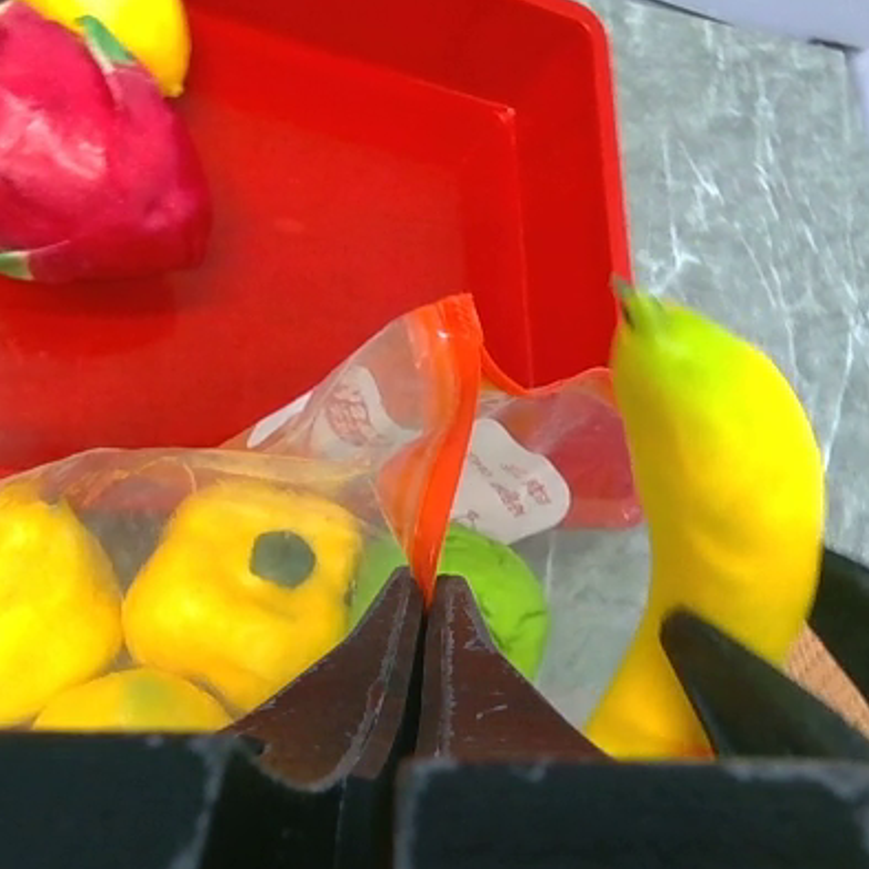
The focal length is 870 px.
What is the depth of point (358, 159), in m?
0.473
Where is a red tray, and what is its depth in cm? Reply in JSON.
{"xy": [400, 113], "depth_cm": 49.5}
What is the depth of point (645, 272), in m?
0.565
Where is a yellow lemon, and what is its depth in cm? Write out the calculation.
Position in the image: (126, 702)
Opposite edges: (54, 700), (215, 700)
Apparent size = 215 - 54 = 161 px
Physical size ≈ 4.7 cm
Distance = focal length · physical size / apparent size = 870 · 4.7 / 161 = 25.4 cm
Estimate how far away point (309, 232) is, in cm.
45.0
